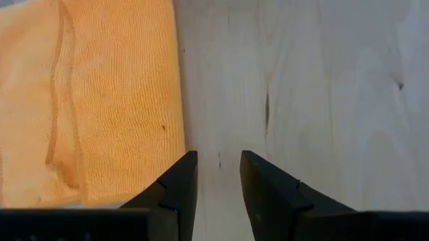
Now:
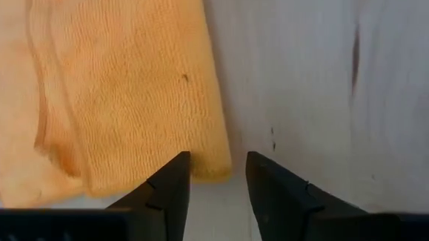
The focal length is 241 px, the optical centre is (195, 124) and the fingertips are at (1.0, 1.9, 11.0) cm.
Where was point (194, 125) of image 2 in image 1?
[165, 158]
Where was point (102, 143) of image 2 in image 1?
[99, 166]
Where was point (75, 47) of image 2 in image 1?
[87, 97]
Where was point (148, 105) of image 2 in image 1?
[136, 142]
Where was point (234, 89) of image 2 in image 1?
[194, 132]
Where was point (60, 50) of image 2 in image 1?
[76, 96]
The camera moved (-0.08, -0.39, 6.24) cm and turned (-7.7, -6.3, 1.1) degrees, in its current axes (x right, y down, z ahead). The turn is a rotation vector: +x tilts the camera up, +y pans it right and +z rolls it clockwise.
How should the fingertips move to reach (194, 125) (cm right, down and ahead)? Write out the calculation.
In image 1: (165, 158)
Lens distortion: small
With the camera's turn undone = (165, 158) rotated by (7.7, 6.3, -1.1) degrees = (192, 126)
Parallax in x = 192 - 194 = -2 px, too small to triangulate
Estimated depth: about 12.6 cm
Right of the camera = (x - centre x) * depth / focal length = (194 - 195) * 12.6 / 241 = -0.1 cm
Down from the camera = (y - centre y) * depth / focal length = (125 - 124) * 12.6 / 241 = 0.1 cm
Offset = (right, down, depth) - fingertips = (-0.1, 0.1, 12.6) - (1.0, 1.9, 11.0) = (-1.1, -1.8, 1.6) cm
Between the fingers? no
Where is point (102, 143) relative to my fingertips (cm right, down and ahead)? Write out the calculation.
In image 1: (99, 166)
Lens distortion: small
With the camera's turn undone = (99, 166) rotated by (7.7, 6.3, -1.1) degrees = (130, 134)
Parallax in x = 130 - 102 = 28 px
Pixels from centre = 130 - 195 = -65 px
Depth = (focal length * move right - pixels from centre * move ahead) / parallax = (241 * (-0.08) - (-65) * 6.24) / 28 = (-19.28 - (-405.6)) / 28 = 386.32 / 28 = 13.8 cm
Right of the camera = (x - centre x) * depth / focal length = (102 - 195) * 13.8 / 241 = -5.3 cm
Down from the camera = (y - centre y) * depth / focal length = (143 - 124) * 13.8 / 241 = 1.1 cm
Offset = (right, down, depth) - fingertips = (-5.3, 1.1, 13.8) - (1.0, 1.9, 11.0) = (-6.3, -0.8, 2.8) cm
Between the fingers? no
